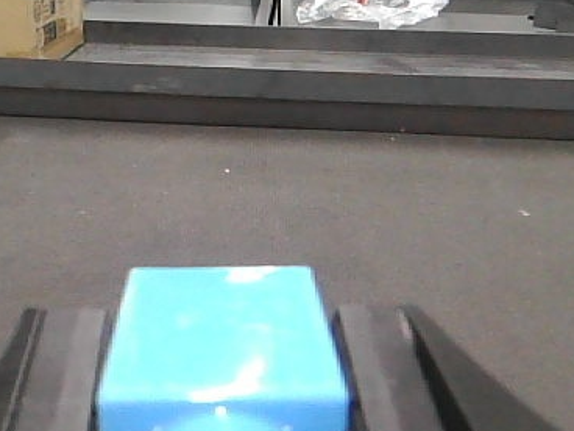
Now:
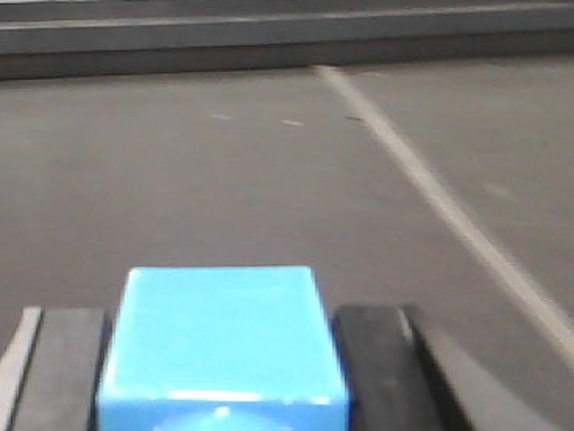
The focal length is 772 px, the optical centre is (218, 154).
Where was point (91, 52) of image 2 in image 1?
[342, 96]
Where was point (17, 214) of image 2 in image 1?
hidden
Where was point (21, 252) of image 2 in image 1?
hidden
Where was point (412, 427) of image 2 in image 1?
on the gripper
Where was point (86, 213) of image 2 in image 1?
hidden
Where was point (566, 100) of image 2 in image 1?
out of view
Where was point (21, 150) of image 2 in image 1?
[262, 220]
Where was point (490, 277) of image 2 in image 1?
out of view
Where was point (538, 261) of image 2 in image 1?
out of view
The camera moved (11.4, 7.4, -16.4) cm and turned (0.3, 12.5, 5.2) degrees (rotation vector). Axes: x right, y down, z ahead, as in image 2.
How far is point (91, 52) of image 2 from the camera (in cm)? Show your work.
Same point in image 1: (342, 96)
Lens distortion: small
With the camera's turn undone = (342, 96) rotated by (-0.3, -12.5, -5.2) degrees = (167, 97)
Shift in x = 167 − 91 = 76 px
Pixels from centre = 167 − 218 = -51 px
Depth = (focal length × move right − pixels from centre × move ahead) / shift = (772 × 11.4 − (-51) × (-16.4)) / 76 = (8800.8 − 836.4) / 76 = 7964.4 / 76 = 104.8 cm
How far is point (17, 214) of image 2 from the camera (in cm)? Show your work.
Same point in image 1: hidden, so can't triangulate
Depth ≈ 77.1 cm
